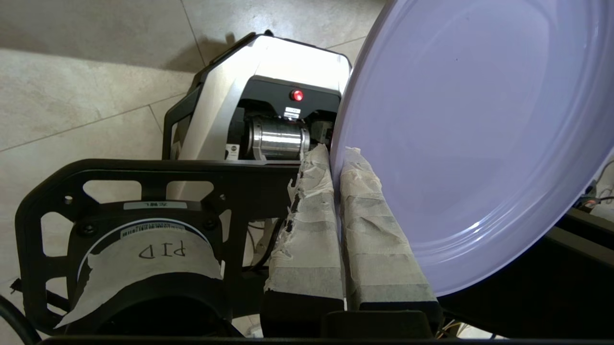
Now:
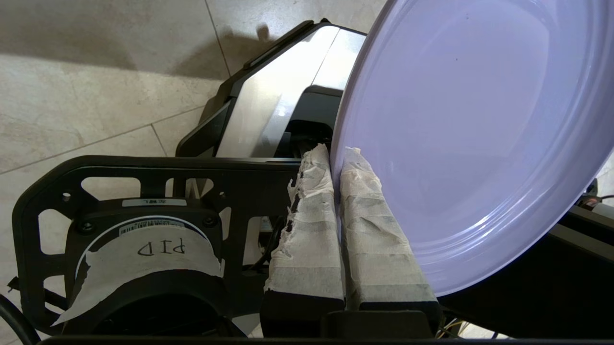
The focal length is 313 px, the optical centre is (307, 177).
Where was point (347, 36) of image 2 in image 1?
[279, 43]
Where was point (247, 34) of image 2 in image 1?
[218, 40]
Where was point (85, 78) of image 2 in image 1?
[103, 71]
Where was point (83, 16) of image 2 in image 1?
[102, 29]
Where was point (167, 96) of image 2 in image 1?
[160, 85]
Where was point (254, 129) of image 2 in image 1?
[216, 104]
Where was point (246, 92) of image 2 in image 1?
[209, 80]
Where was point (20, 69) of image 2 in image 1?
[60, 65]
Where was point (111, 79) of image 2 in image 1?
[121, 72]
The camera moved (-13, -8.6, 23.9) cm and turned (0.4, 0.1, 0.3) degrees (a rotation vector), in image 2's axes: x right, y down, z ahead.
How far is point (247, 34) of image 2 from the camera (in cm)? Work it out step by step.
In image 1: (218, 40)
Lens distortion: small
Without the rotation = (218, 40) rotated by (-0.4, -0.1, -0.3) degrees = (217, 43)
Disparity in x = 217 - 247 = -30 px
Pixels from centre = 217 - 307 = -90 px
Depth = (focal length × move right - pixels from centre × move ahead) / disparity = (313 × (-13) - (-90) × 23.9) / (-30) = (-4069 - (-2151)) / (-30) = -1918 / (-30) = 63.9 cm
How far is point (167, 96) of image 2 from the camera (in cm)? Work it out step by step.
In image 1: (160, 85)
Lens distortion: small
Without the rotation = (160, 85) rotated by (-0.4, -0.1, -0.3) degrees = (159, 88)
Disparity in x = 159 - 167 = -8 px, too small to triangulate
Depth by eye ≈ 61.2 cm
